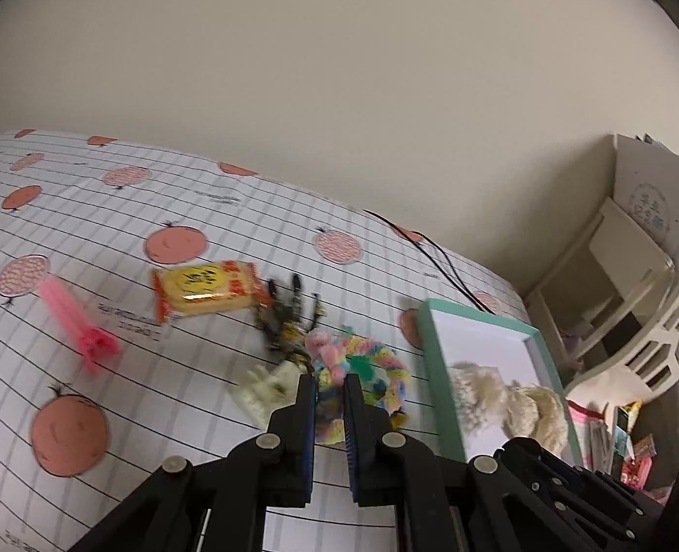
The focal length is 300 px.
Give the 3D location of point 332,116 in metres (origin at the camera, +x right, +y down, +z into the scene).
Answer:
(-0.008, -0.244, 0.413)

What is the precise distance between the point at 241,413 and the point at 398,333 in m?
0.18

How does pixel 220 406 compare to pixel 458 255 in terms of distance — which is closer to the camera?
pixel 220 406

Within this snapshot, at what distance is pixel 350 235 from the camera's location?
0.40 meters

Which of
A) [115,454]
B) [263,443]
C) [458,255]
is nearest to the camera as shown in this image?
[263,443]

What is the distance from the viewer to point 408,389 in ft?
0.84

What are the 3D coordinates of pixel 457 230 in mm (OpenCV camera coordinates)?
(214, -86, 517)

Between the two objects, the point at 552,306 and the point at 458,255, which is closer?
the point at 458,255

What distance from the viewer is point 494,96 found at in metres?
0.36

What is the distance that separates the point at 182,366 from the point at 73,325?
9.2 centimetres

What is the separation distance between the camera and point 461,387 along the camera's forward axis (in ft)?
0.81

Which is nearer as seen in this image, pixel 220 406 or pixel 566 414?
pixel 220 406

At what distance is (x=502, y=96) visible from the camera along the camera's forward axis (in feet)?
1.16

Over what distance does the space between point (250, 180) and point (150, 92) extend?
266 millimetres

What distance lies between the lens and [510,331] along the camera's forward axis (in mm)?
371

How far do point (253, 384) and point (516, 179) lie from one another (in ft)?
1.67

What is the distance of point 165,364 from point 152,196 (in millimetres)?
232

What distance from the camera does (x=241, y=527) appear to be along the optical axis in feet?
0.14

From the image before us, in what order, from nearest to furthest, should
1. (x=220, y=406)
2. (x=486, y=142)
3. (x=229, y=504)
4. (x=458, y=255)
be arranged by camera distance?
(x=229, y=504), (x=220, y=406), (x=486, y=142), (x=458, y=255)

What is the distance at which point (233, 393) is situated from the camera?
0.19 metres

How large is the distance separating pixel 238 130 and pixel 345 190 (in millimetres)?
203

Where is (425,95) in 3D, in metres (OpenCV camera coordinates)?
(0.129, -0.272, 0.377)

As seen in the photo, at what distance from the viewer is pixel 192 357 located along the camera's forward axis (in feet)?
0.66
